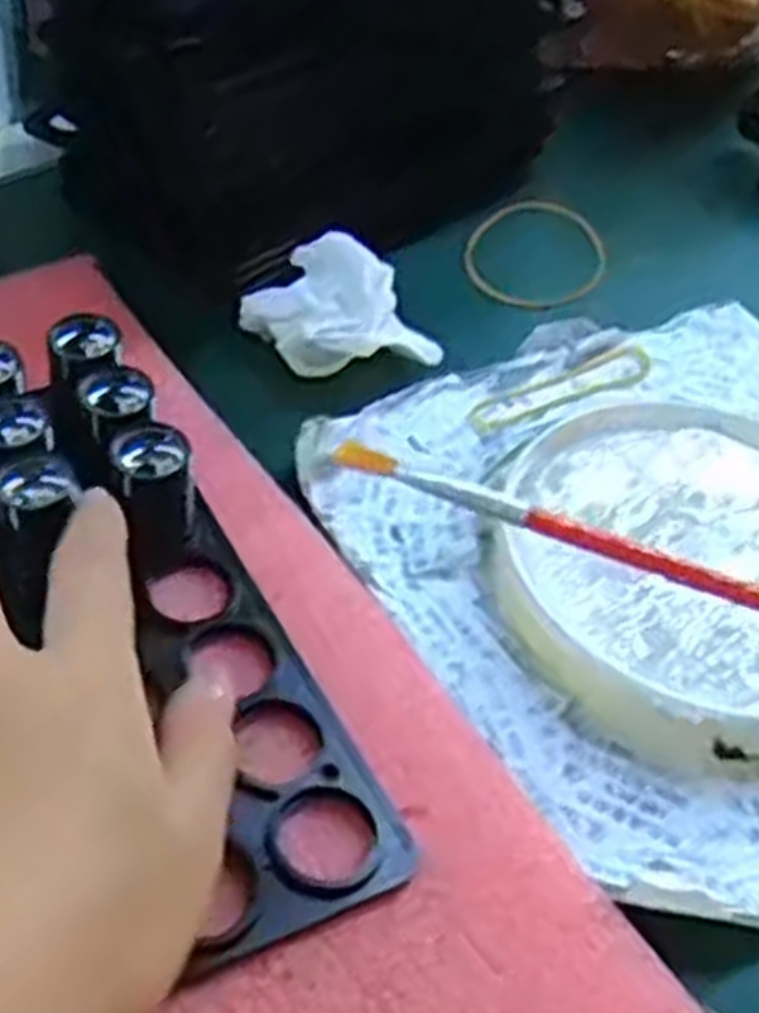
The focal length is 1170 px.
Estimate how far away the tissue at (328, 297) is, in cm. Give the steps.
Endpoints: (240, 304), (443, 358)
True size ~ 7.4 cm
Size in pixels = sqrt((443 - 240)**2 + (358 - 304)**2) = 210 px
Distance from the camera = focal length * true size / size in pixels = 1170 * 7.4 / 210 = 41.2 cm
